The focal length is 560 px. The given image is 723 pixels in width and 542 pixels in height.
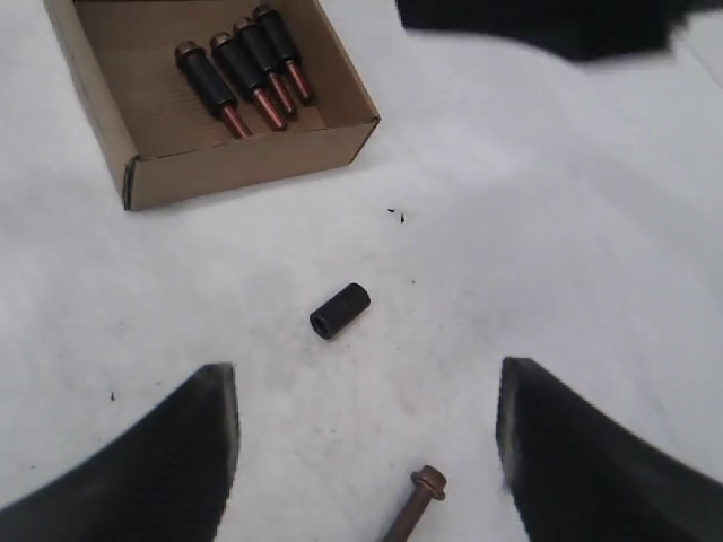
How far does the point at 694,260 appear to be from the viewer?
477 millimetres

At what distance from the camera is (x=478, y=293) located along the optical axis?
37.3 centimetres

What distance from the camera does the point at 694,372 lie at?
42.1 centimetres

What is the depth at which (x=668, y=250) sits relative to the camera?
47.0 cm

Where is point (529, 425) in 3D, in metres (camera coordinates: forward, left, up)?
(0.101, -0.030, -0.032)

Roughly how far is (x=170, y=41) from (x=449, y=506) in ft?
1.066

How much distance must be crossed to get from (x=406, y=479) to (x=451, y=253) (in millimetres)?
148

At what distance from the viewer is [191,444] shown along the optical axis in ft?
0.298

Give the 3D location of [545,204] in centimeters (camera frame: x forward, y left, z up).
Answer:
(43.5, -14.2, 3.3)

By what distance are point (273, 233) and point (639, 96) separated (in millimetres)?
418

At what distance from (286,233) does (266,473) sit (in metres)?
0.134

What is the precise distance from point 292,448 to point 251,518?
0.119 ft

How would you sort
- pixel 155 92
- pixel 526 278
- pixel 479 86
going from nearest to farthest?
pixel 155 92, pixel 526 278, pixel 479 86

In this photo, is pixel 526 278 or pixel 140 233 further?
pixel 526 278

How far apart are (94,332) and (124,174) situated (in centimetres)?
7.8

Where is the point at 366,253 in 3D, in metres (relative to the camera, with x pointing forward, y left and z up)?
(0.352, -0.003, -0.004)

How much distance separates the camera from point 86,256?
28.5 centimetres

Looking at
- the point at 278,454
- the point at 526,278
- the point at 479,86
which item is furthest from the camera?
the point at 479,86

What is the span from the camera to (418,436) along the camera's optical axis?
31.4cm

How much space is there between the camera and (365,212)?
365mm

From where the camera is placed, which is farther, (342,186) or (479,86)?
(479,86)

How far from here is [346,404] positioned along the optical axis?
305mm

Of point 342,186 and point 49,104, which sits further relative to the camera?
point 342,186
